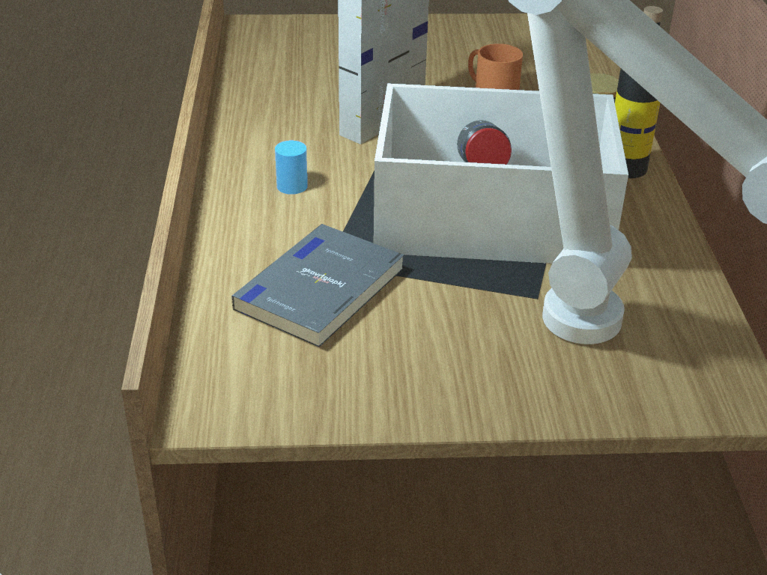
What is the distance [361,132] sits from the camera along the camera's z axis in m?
2.019

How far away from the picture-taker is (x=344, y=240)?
5.682 feet

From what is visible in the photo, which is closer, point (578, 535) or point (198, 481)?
point (198, 481)

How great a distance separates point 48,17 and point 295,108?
2.236m

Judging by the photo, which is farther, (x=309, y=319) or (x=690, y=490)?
(x=690, y=490)

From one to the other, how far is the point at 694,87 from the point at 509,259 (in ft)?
1.635

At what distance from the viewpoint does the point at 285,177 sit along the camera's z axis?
1871mm

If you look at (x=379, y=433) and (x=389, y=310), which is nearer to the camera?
(x=379, y=433)

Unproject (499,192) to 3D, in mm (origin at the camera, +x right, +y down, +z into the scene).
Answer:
(176, -144, 1667)

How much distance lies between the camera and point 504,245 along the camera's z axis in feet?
5.656

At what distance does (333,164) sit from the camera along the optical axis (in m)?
1.974

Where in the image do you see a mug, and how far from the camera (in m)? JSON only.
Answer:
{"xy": [496, 67], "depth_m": 2.097}

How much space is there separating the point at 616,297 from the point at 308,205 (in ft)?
1.824

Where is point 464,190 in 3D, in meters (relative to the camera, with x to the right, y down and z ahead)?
(0.123, -0.148, 1.670)

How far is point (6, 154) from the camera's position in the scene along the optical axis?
3.214m

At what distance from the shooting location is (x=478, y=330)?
1.601m

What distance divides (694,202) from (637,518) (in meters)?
0.732

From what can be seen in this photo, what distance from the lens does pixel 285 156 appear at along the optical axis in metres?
1.846

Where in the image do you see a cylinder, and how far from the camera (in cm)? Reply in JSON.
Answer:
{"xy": [291, 167], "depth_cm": 185.8}
